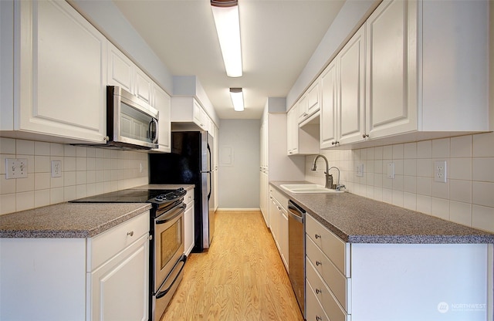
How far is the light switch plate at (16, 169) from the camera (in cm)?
130.1
